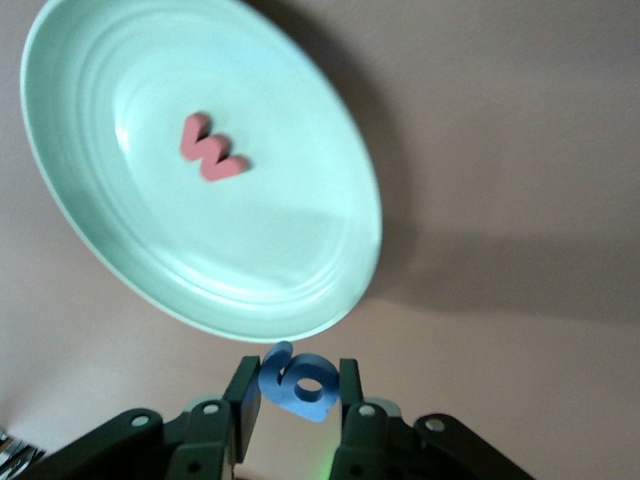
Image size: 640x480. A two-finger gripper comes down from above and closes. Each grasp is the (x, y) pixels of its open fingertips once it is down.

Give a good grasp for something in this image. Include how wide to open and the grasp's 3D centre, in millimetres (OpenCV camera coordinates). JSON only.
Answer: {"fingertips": [[194, 177], [233, 122]], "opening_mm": 46, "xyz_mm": [-57, -48, 199]}

